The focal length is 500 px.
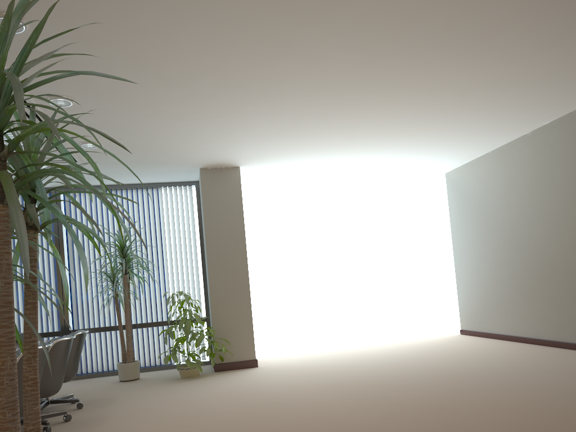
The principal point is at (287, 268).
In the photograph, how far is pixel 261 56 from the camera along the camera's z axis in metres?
4.06

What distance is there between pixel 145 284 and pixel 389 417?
5.21 m

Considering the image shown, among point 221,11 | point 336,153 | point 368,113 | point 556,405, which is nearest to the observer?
point 221,11

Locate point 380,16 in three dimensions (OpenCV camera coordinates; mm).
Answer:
(672, -1835, 3602)

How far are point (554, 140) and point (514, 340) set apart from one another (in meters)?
3.02

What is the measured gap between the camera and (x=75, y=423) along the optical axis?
191 inches

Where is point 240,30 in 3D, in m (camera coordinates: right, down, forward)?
(-0.35, -1.74, 3.63)

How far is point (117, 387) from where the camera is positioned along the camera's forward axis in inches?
265

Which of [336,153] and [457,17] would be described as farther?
[336,153]

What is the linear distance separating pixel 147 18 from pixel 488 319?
7.11 meters

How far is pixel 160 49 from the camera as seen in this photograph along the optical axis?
12.5 ft

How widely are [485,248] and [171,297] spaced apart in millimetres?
5166

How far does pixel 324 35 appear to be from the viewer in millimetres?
3814

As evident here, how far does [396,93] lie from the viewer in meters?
5.14

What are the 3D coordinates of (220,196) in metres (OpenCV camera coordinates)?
(-1.01, -1.09, 7.47)

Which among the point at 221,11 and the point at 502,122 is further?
the point at 502,122

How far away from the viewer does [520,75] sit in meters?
4.93

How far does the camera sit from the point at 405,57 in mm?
4316

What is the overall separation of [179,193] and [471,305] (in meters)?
5.46

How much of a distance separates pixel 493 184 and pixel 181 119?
5.15 metres

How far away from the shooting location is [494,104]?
5750 millimetres

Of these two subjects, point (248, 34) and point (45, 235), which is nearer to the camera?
point (45, 235)

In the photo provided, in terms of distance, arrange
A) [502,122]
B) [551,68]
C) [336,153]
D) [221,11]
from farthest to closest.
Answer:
[336,153] > [502,122] > [551,68] > [221,11]
